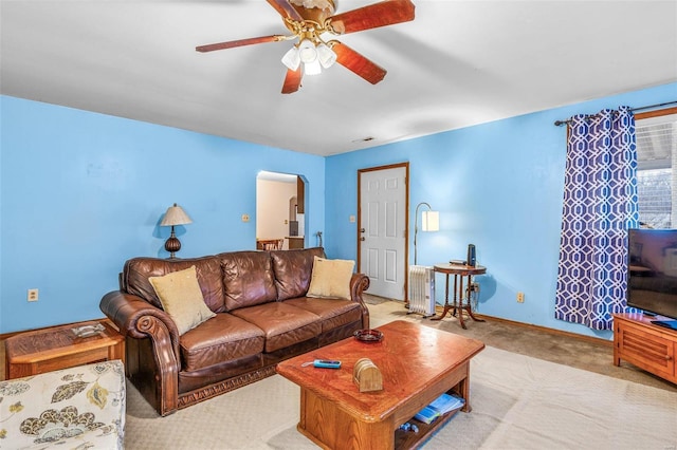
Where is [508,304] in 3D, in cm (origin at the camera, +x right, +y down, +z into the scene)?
(201, 95, 385)

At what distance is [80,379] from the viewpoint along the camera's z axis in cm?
143

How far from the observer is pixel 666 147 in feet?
9.90

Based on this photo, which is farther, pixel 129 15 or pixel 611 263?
pixel 611 263

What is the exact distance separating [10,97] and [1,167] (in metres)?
0.71

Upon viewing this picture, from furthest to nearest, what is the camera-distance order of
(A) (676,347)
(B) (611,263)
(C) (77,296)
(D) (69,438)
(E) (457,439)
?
(C) (77,296), (B) (611,263), (A) (676,347), (E) (457,439), (D) (69,438)

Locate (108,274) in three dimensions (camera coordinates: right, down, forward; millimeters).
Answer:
(-2713, 580, 3830)

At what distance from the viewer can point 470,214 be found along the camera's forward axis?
4.19m

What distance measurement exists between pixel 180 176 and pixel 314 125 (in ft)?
6.35

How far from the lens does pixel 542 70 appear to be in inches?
104

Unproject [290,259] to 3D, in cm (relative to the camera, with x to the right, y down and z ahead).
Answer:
(-51, 37, 345)

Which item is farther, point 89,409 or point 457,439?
point 457,439

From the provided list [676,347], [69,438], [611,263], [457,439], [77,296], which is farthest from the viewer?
[77,296]

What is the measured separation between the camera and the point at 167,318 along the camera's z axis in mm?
2105

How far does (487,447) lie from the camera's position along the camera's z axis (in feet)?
5.73

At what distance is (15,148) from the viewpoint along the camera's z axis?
329 cm

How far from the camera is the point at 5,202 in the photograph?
3258 mm

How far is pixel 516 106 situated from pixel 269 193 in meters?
7.35

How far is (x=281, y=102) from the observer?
133 inches

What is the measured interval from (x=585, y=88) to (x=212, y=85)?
3.42 m

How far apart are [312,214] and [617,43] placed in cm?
461

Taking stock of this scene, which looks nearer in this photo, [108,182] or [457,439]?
[457,439]

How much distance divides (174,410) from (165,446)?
318mm
